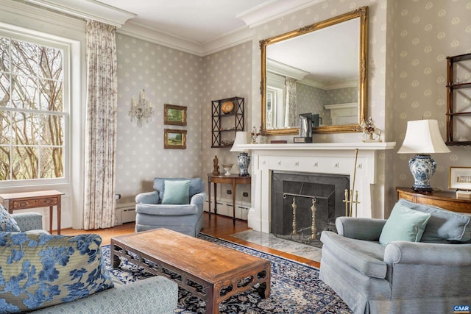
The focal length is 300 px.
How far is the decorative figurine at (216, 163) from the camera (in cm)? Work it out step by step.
Edge pixels: (216, 155), (216, 175)
Real size: about 35.4 cm
Apparent size = 175 - 155 = 20 px
Depth = focal length * real size / apparent size = 300 * 35.4 / 20 = 531.0 cm
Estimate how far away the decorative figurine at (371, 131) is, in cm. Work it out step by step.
Edge pixels: (370, 117), (370, 141)
Real size: about 28.3 cm
Apparent size = 141 - 117 = 24 px
Depth = focal length * real size / apparent size = 300 * 28.3 / 24 = 353.8 cm
